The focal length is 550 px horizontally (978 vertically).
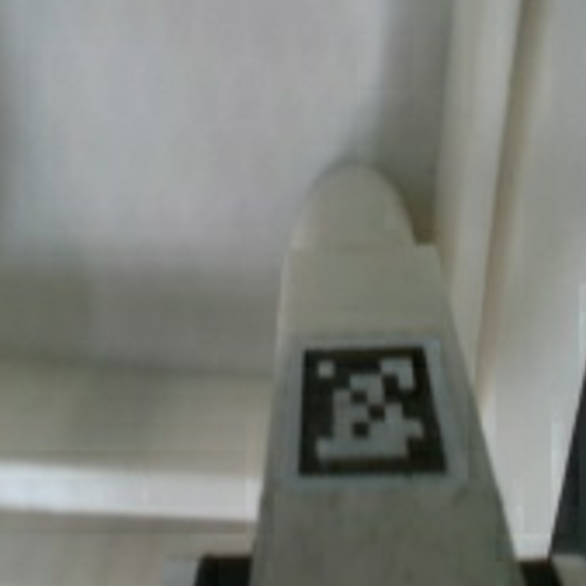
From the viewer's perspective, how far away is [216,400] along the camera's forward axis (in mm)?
144

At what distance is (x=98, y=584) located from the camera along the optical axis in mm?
141

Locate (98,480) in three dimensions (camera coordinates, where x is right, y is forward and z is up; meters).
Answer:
(-0.046, 0.134, -0.025)

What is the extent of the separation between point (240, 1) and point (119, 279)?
51mm

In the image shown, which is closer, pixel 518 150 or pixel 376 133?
pixel 518 150

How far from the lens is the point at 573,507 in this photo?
157 mm

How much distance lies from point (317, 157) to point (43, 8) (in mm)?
65

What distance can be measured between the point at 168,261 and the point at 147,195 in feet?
0.04

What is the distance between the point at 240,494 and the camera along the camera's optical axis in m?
0.13

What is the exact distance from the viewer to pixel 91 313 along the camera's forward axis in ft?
0.48

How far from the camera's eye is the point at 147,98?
133mm

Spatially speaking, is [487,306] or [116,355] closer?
[487,306]

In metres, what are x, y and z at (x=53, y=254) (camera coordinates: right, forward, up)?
(-0.060, 0.143, 0.005)

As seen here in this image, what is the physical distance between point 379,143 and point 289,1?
2.8 centimetres

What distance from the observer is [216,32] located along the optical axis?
129mm

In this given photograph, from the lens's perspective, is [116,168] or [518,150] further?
[116,168]

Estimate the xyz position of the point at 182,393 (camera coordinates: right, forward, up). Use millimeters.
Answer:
(-29, 146, -15)

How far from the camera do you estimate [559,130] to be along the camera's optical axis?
10.3cm

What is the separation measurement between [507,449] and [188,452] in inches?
2.97

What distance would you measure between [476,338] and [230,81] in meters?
0.07

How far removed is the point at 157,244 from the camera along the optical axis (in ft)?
0.46
